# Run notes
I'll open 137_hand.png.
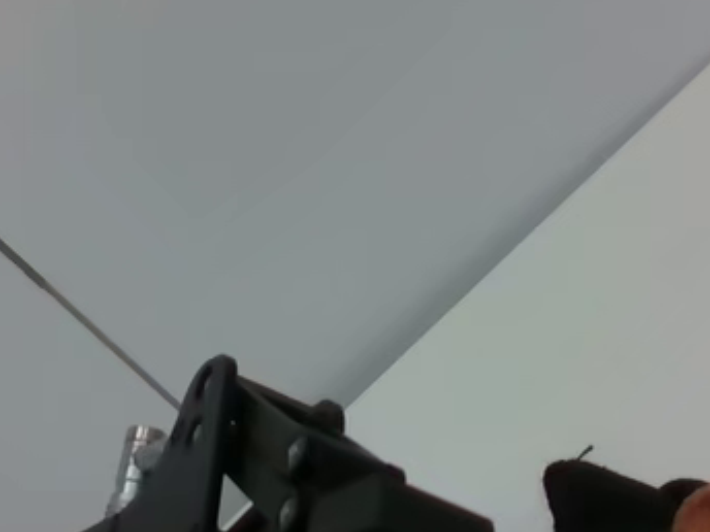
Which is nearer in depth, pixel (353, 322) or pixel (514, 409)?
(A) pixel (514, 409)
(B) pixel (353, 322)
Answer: (A) pixel (514, 409)
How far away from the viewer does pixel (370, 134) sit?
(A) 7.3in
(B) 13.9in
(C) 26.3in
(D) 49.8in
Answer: (C) 26.3in
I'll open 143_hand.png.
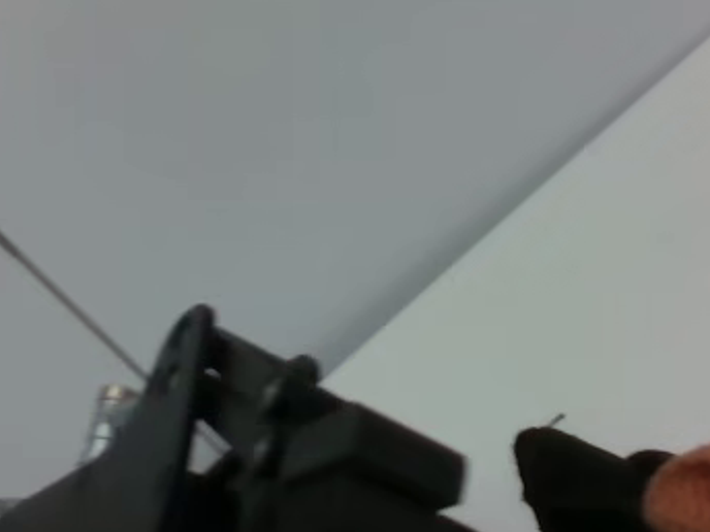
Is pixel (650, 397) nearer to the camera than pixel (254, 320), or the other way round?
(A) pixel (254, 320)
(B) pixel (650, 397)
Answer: (B) pixel (650, 397)
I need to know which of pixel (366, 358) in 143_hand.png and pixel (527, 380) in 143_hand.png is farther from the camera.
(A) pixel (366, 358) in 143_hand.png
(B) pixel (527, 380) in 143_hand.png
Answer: (A) pixel (366, 358) in 143_hand.png
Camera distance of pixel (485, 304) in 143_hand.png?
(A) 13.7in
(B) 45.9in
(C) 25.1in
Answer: (C) 25.1in
